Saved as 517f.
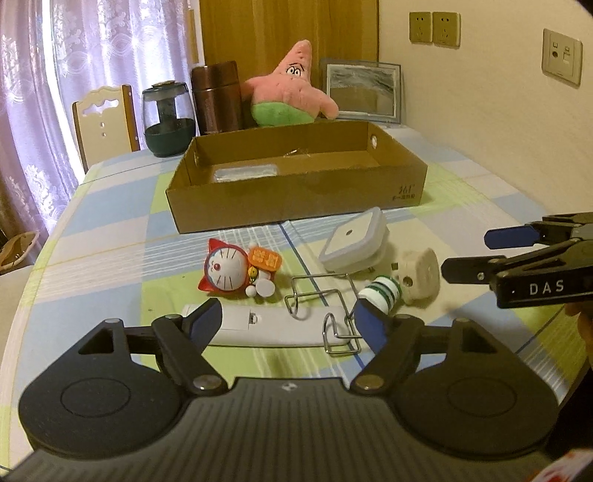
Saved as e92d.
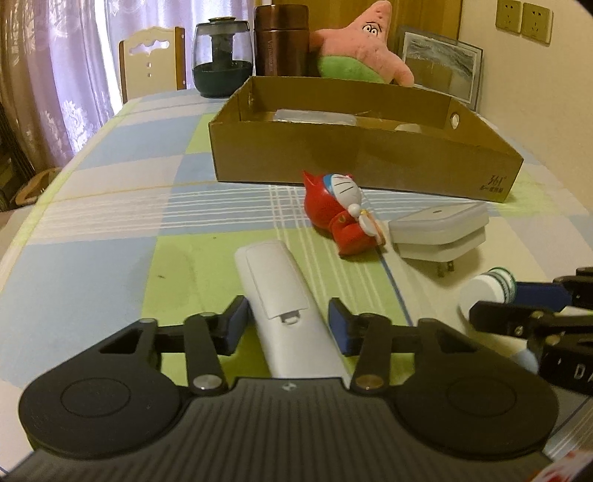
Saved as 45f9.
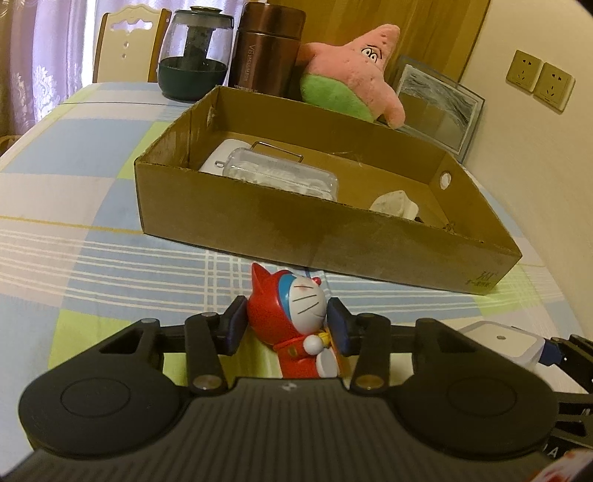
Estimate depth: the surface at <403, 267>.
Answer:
203 millimetres
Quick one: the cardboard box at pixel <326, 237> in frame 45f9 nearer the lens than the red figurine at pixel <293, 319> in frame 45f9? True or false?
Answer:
false
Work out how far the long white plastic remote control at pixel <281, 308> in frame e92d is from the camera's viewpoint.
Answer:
141 millimetres
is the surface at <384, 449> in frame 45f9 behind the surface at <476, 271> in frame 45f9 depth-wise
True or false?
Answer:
false
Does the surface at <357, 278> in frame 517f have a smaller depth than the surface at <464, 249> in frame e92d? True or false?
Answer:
false
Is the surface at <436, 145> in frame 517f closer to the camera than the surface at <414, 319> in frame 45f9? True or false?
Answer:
false
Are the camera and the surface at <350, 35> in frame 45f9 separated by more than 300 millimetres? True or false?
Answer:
true
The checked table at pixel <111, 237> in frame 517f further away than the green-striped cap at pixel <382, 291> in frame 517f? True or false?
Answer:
true
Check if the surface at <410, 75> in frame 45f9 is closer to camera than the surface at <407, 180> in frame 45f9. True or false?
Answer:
false
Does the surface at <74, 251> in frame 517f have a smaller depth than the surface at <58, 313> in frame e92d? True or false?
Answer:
false
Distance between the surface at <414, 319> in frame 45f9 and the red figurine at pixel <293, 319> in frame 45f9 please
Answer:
122 millimetres
